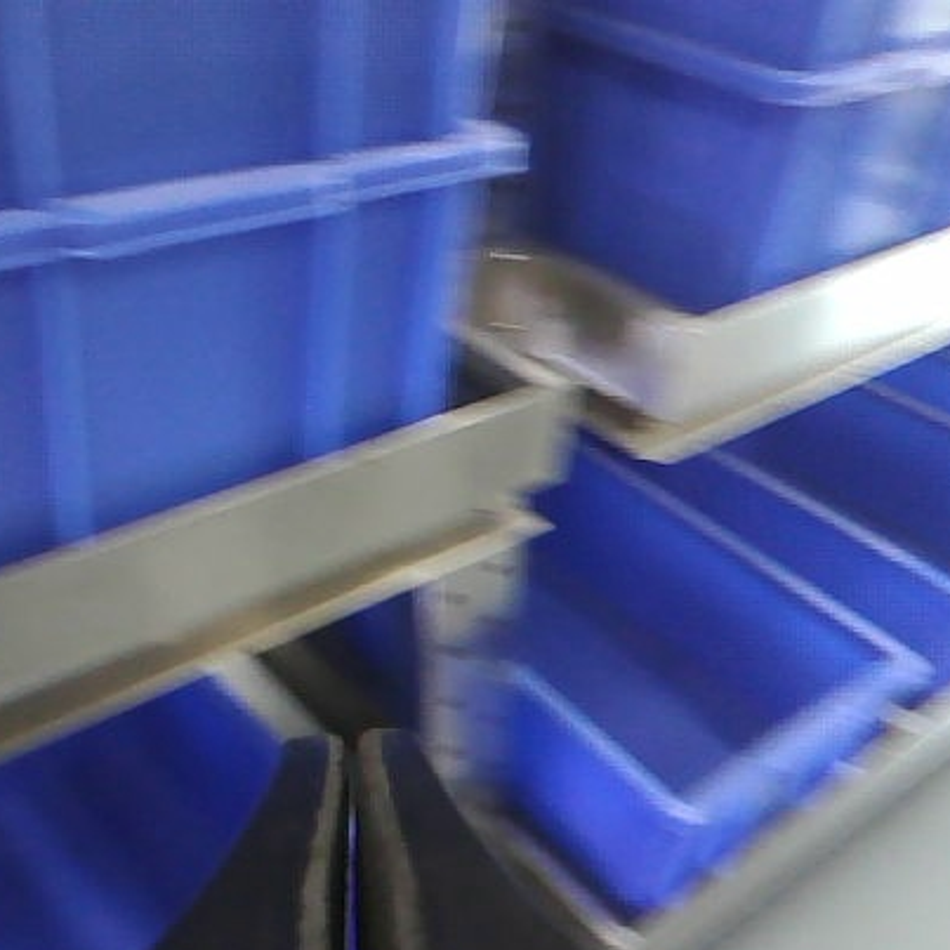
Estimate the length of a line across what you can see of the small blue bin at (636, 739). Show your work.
Real size ≈ 36.0 cm
Edge pixels: (561, 854), (755, 558)
Apparent size = √((755 - 561)² + (854 - 558)²) = 354 px
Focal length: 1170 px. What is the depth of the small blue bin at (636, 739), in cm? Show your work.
Distance from the camera = focal length · real size / apparent size = 1170 · 36.0 / 354 = 119.0 cm
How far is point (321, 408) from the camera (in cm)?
59.2
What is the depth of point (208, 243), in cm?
50.1
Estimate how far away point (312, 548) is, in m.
0.624
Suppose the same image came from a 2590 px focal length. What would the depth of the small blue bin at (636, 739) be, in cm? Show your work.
Distance from the camera = focal length · real size / apparent size = 2590 · 36.0 / 354 = 263.4 cm
